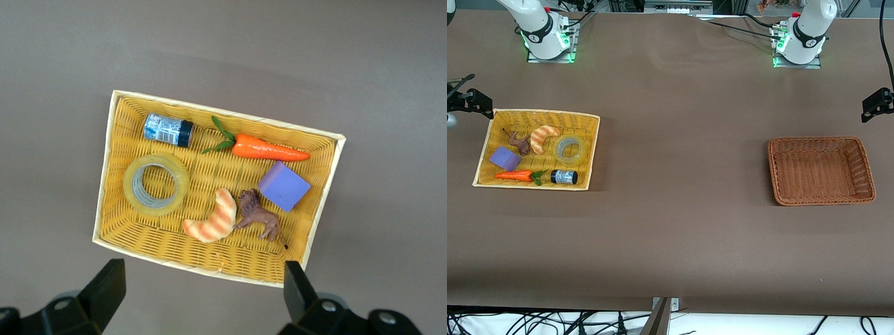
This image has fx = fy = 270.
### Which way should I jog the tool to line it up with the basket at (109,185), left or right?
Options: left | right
left

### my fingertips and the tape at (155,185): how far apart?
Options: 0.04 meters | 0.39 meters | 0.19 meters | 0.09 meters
0.39 meters

